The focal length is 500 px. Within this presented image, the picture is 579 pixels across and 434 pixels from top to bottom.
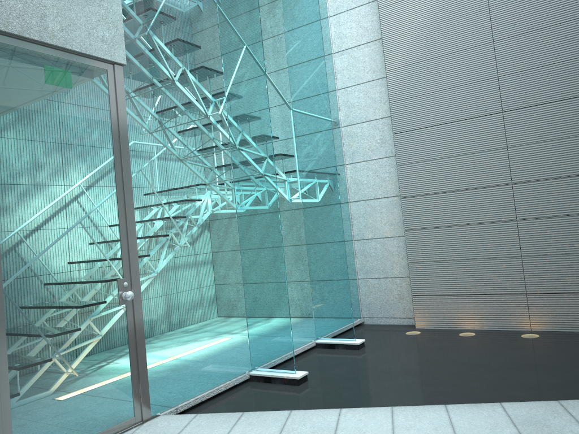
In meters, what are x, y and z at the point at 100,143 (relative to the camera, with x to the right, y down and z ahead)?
(-1.05, -0.31, 2.77)

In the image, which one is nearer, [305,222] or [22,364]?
[22,364]

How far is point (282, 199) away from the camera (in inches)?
167

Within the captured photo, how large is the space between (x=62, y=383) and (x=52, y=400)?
0.27 ft

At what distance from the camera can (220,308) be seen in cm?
343

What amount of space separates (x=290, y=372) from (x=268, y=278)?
0.65 metres

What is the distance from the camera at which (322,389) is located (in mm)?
3229

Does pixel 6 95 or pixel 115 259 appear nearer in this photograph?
pixel 6 95

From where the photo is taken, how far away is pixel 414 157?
473 centimetres

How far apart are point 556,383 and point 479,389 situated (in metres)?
0.43

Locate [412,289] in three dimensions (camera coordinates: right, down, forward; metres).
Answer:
(1.16, 0.84, 4.73)

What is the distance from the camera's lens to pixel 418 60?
470cm

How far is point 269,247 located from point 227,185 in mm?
551

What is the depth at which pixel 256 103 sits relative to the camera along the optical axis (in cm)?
359

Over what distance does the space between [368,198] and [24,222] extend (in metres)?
3.48

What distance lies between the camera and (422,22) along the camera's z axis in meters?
4.67

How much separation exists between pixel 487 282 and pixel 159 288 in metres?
2.85

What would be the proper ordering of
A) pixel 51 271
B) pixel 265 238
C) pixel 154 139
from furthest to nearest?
1. pixel 265 238
2. pixel 154 139
3. pixel 51 271

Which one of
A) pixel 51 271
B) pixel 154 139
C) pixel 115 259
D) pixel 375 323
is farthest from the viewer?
pixel 375 323

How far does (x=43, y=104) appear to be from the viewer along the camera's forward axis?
2.52 meters

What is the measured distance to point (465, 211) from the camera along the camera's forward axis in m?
4.47

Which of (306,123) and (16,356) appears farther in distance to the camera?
(306,123)

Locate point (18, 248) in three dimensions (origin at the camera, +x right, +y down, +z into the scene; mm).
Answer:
(-1259, 229, 2327)
